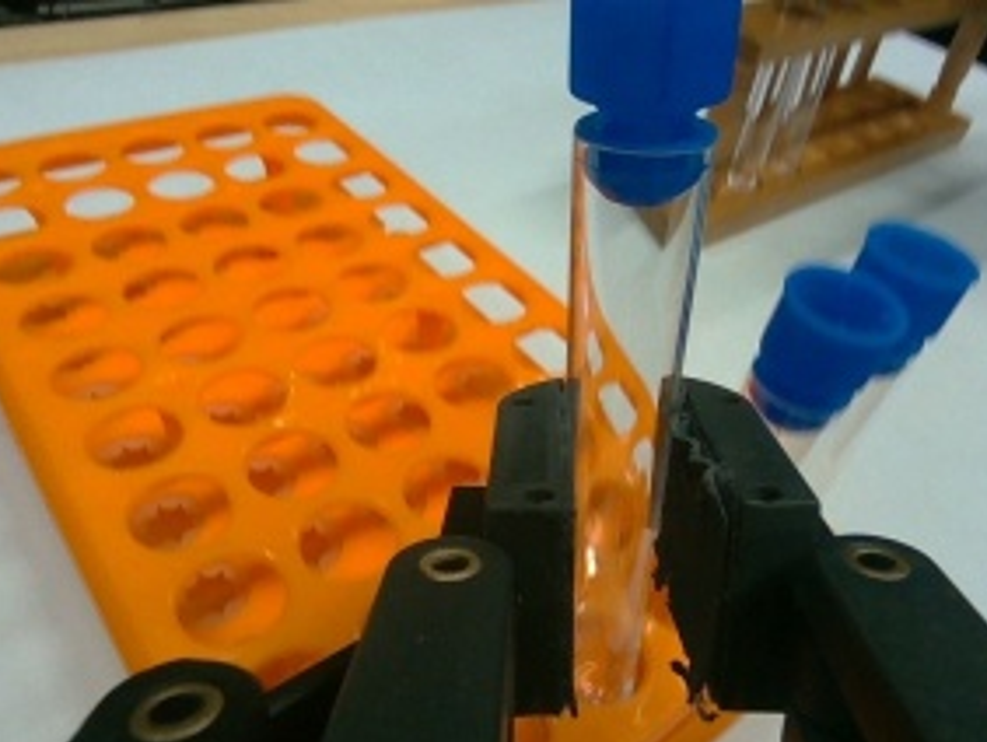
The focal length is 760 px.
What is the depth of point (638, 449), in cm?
8.0
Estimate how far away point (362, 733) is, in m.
0.054
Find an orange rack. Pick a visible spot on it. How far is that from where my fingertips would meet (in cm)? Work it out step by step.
Where the fingertips would meet: at (610, 471), depth ~ 11.4 cm
Orange rack: at (152, 351), depth ~ 17.0 cm
Forward = object depth - fingertip depth = 17.0 - 11.4 = 5.6 cm
Right of the fingertips ~ -9.8 cm
Down from the fingertips ~ -2.3 cm
Distance = sqrt(forward**2 + right**2 + down**2) = sqrt(5.6**2 + (-9.8)**2 + (-2.3)**2) = 11.5 cm
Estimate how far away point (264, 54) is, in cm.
39.9
